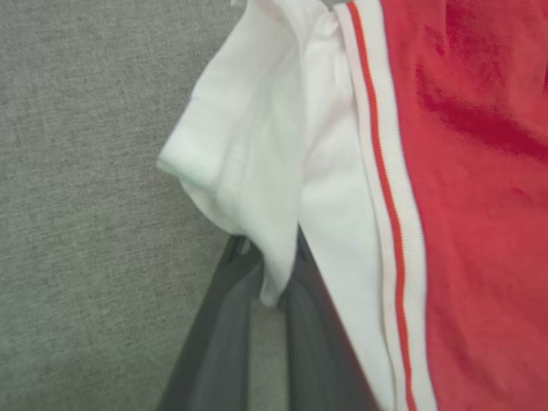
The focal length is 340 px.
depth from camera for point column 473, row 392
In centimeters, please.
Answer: About 12.5 centimeters from the camera.
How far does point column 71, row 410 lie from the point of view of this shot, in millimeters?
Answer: Around 102 millimeters.
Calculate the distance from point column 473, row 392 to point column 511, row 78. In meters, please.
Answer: I get 0.116 meters.
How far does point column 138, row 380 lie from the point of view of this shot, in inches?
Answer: I'd estimate 4.2 inches.
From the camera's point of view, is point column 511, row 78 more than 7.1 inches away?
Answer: Nope.
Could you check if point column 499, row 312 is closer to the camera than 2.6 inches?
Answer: Nope.
